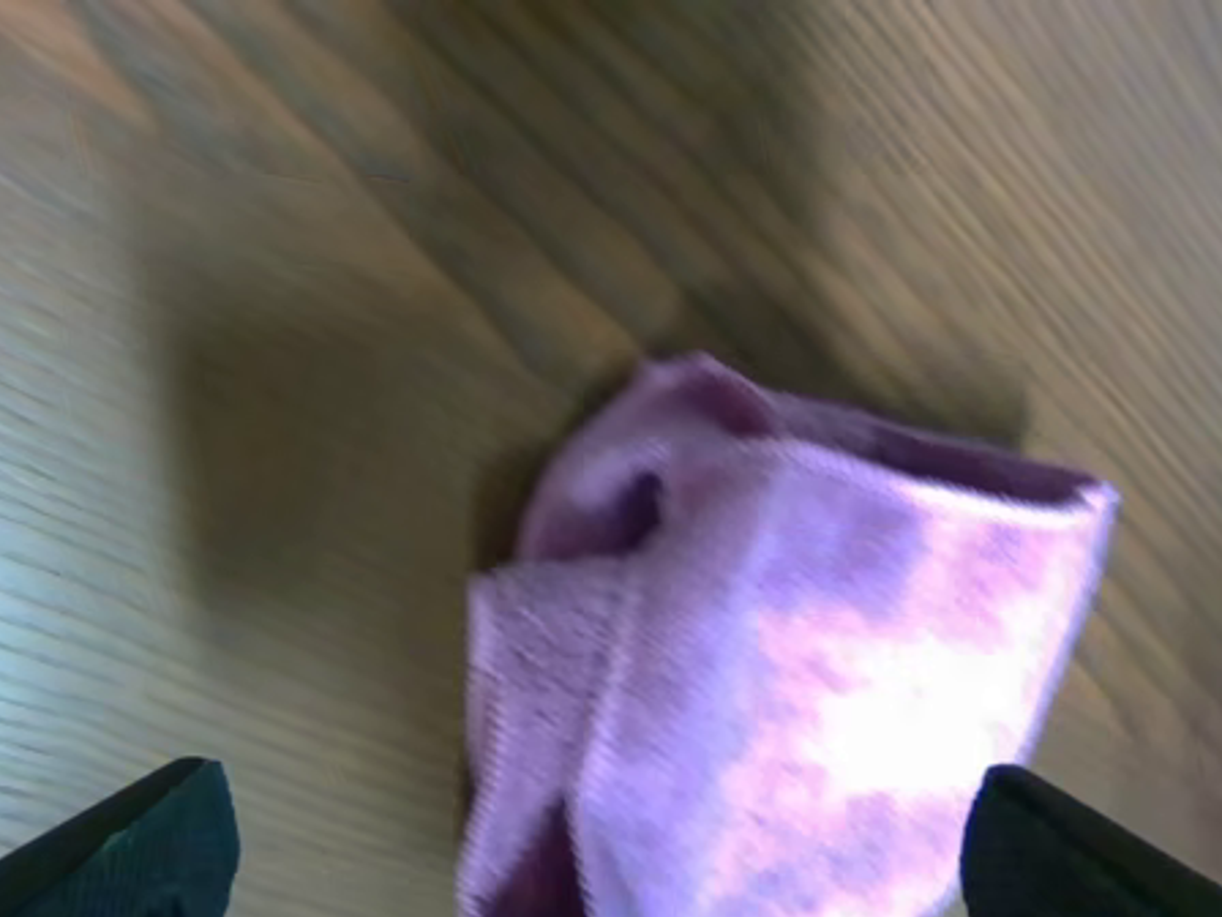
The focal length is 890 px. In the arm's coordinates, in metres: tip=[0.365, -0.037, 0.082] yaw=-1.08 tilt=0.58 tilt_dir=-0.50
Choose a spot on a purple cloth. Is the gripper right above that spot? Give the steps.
Purple cloth: at (776, 626)
Spot straight below the gripper: (358, 596)
Offset right in the picture ≈ 0.068 m
Offset up in the picture ≈ -0.004 m
Picture right, in the arm's axes = (cos(yaw), sin(yaw)) = (cos(-1.08), sin(-1.08)) = (0.471, -0.882)
Picture up, in the arm's axes = (-sin(yaw), cos(yaw)) = (0.882, 0.471)
Move = offset right × picture right + offset up × picture up = 0.068 × (0.471, -0.882) + (-0.004) × (0.882, 0.471) = (0.029, -0.062) m
New position = tip + move = (0.365, -0.037) + (0.029, -0.062) = (0.394, -0.099) m
Length of the move = √(0.029² + (-0.062)²) = 0.068 m
Lined up (within 0.02 m)? 0.068 ≥ 0.02, so no
